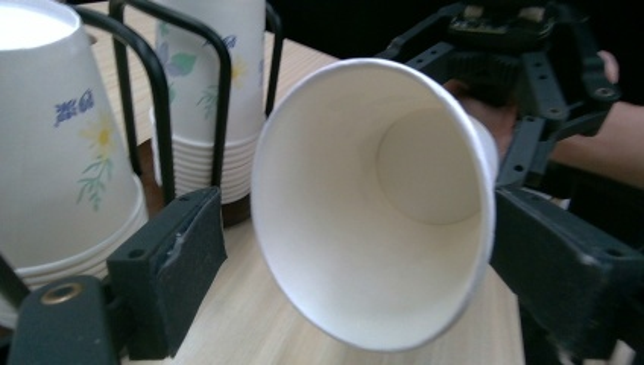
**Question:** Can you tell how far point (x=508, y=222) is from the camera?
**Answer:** About 8.0 cm

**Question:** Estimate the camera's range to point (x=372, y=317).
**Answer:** About 9.7 cm

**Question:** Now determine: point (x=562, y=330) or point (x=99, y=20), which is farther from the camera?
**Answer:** Point (x=99, y=20)

